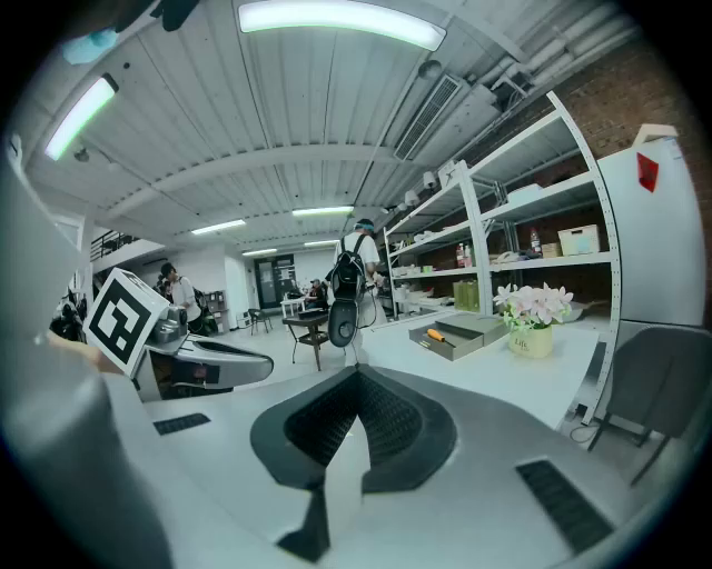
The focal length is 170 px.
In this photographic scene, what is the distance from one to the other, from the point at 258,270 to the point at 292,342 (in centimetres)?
345.5

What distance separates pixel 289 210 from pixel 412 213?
112.77 inches

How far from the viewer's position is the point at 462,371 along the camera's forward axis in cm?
35.5

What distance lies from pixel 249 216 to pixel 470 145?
439.2 cm

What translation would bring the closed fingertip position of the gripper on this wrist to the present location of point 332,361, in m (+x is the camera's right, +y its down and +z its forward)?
(-0.332, 0.999, 2.057)

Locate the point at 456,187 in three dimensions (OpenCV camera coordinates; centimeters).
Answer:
(100.1, -98.1, 141.1)

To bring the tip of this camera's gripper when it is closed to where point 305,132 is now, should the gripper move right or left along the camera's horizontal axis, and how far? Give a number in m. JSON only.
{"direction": "left", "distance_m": 0.633}

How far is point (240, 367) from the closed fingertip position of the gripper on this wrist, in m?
0.12

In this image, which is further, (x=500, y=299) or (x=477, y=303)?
(x=477, y=303)

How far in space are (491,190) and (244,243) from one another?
649.7 cm

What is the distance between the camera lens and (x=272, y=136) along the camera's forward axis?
155.4 cm

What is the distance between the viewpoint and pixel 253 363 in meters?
0.15

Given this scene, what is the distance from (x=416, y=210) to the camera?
2084 mm

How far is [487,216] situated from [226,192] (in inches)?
151.19

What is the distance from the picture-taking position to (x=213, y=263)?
14.268 ft

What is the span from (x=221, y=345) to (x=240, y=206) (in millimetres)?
3970

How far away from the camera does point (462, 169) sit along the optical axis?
4.017 ft

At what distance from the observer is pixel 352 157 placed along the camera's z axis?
1.96m

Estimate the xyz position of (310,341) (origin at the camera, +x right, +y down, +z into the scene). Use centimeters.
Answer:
(-59.9, 74.5, 209.0)

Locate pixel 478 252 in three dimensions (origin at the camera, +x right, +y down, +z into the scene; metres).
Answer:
(1.053, -0.276, 1.259)

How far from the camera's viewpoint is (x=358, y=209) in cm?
413.3

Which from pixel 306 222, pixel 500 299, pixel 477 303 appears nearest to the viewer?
pixel 500 299

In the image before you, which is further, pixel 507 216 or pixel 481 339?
pixel 507 216

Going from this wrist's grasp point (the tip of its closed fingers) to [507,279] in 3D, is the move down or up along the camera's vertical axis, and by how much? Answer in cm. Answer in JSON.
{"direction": "up", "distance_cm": 10.7}

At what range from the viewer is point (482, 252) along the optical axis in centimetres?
123.3

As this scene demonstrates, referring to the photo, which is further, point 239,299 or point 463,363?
point 239,299

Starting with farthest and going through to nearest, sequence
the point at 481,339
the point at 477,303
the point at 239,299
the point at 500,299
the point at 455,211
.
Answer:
1. the point at 239,299
2. the point at 455,211
3. the point at 477,303
4. the point at 481,339
5. the point at 500,299
